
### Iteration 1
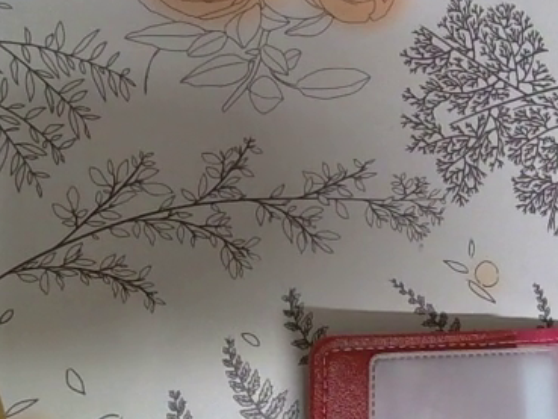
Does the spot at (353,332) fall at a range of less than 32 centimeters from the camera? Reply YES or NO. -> YES.
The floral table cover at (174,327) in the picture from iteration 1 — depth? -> Looks like 14.7 centimeters.

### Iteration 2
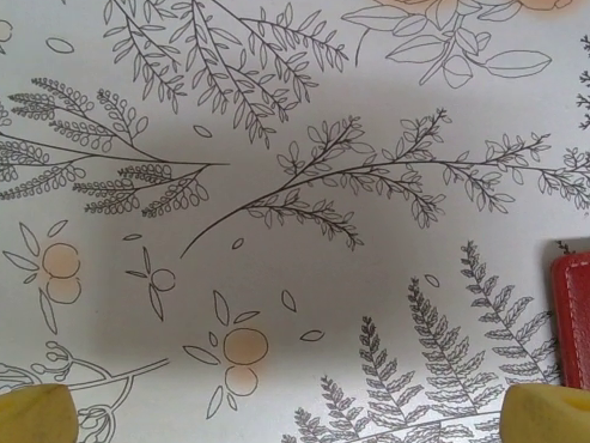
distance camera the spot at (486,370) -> Somewhere near 13.8 centimeters.
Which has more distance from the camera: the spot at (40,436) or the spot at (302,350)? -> The spot at (302,350) is more distant.
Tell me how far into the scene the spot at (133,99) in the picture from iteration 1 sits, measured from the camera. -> Maybe 14.6 centimeters.
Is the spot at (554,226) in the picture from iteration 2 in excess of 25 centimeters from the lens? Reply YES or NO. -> NO.

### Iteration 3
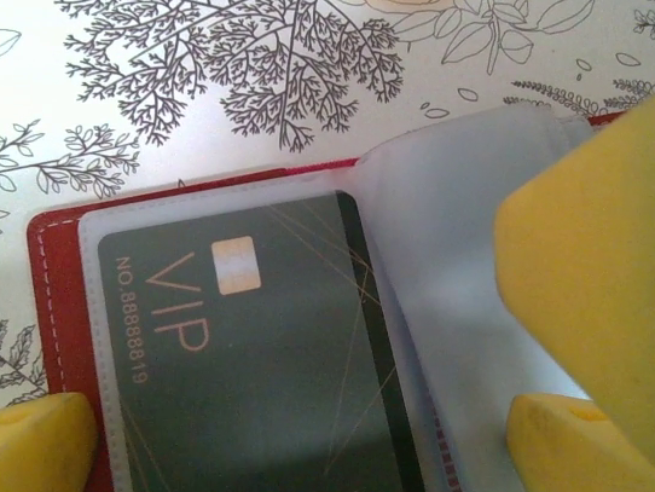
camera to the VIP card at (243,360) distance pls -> Roughly 9.1 centimeters.

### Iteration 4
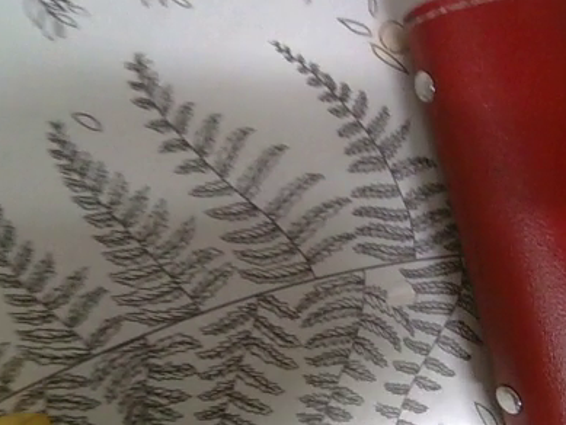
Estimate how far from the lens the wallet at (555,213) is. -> The camera is 11.7 centimeters from the wallet at (555,213).
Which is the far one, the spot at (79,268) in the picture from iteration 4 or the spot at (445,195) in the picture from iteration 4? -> The spot at (445,195) in the picture from iteration 4, it's more distant.

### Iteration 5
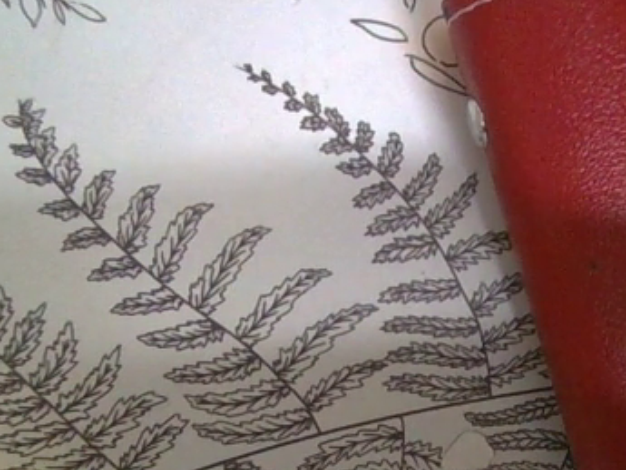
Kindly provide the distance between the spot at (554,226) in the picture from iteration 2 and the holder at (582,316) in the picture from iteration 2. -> It comes to 2.7 centimeters.
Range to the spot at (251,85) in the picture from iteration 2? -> It's about 13.7 centimeters away.
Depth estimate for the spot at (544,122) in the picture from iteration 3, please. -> It's roughly 10.4 centimeters from the lens.
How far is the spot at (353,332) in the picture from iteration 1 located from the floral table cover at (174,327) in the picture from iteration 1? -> ~4.6 centimeters
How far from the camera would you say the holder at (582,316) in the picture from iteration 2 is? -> Estimated at 13.3 centimeters.
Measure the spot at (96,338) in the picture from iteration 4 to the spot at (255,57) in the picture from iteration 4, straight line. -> About 6.4 centimeters apart.
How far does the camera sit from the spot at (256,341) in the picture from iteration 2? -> About 13.5 centimeters.
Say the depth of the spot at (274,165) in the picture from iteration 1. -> Looks like 15.3 centimeters.
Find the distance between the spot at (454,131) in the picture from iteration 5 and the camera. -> About 9.8 centimeters from the camera.
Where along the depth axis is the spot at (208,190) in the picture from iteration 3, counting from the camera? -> 10.4 centimeters.
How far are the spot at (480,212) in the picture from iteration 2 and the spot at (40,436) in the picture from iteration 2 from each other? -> Roughly 12.3 centimeters in a straight line.
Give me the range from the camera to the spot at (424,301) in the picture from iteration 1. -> 16.0 centimeters, roughly.
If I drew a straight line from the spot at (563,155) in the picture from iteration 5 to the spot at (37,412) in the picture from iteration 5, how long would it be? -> I'd say 7.4 centimeters.
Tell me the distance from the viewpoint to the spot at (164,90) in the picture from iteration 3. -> Depth: 11.1 centimeters.
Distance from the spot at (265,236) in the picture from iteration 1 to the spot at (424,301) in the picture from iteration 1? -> Roughly 4.7 centimeters.
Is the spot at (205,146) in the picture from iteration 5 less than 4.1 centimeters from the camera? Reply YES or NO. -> NO.
